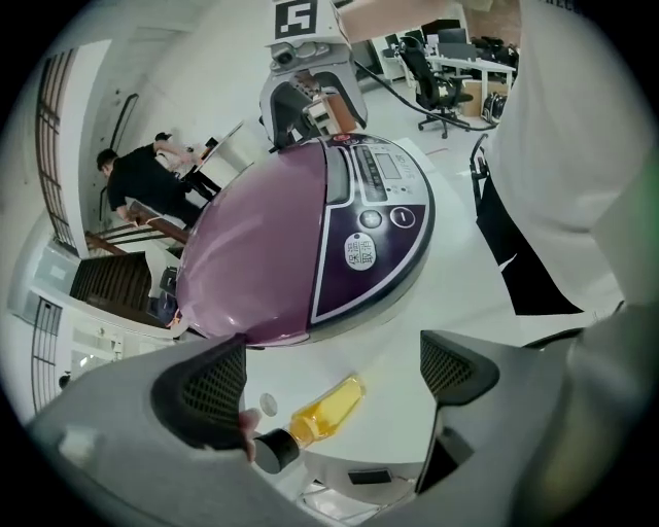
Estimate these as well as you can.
Q: If I'm looking through this camera, how far away is the spot at (212, 306)?
A: 0.097 m
Q: Checking: how far is the spot at (426, 268) from my camera right now?
A: 0.255 m
Q: From the camera, how far is the spot at (412, 250)?
A: 0.081 m
Q: I'd like the distance from the camera to the spot at (324, 261).
A: 0.087 m
